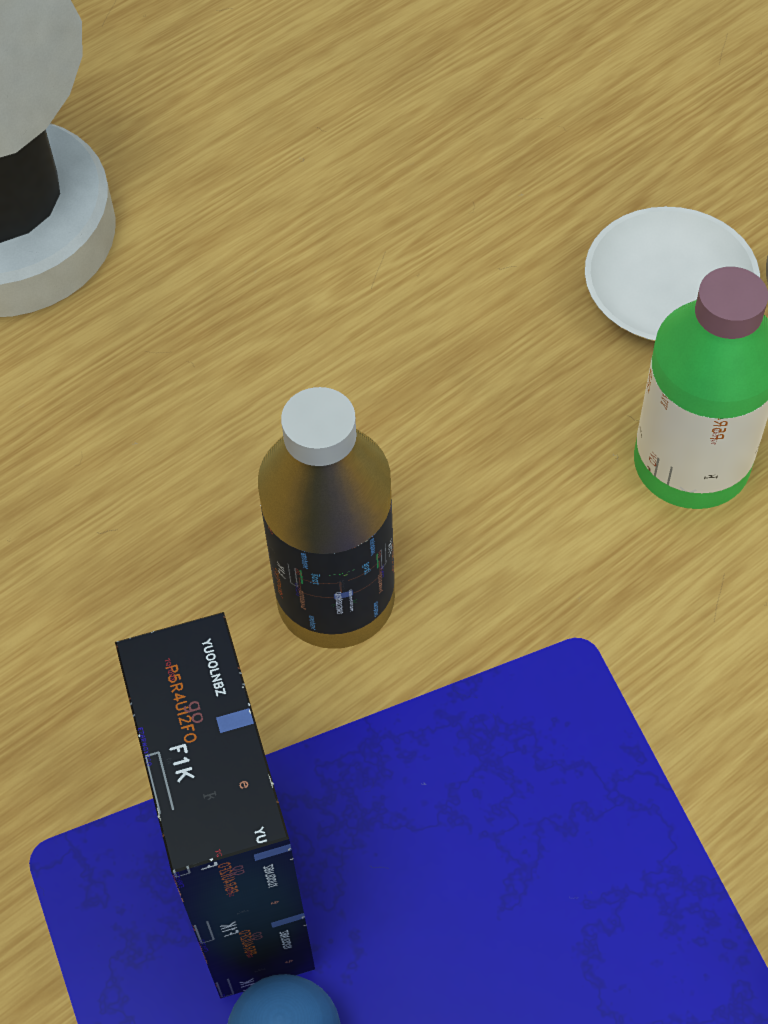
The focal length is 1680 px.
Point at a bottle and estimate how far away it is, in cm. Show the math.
Position in the image: (328, 522)
Endpoints: (263, 520), (391, 514)
Size in the image = sqrt((391 - 263)**2 + (520 - 514)**2) = 128 px
Real size ~ 5.5 cm
Distance from the camera = focal length * real size / size in the image = 1680 * 5.5 / 128 = 72.2 cm
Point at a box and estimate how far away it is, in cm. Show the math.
Position in the image: (216, 802)
Endpoints: (159, 822), (274, 789)
Size in the image = sqrt((274 - 159)**2 + (822 - 789)**2) = 120 px
Real size ~ 4.1 cm
Distance from the camera = focal length * real size / size in the image = 1680 * 4.1 / 120 = 57.4 cm
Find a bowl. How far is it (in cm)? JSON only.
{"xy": [658, 264], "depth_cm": 90.7}
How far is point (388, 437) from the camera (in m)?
0.857
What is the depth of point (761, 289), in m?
0.734
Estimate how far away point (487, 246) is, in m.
0.921
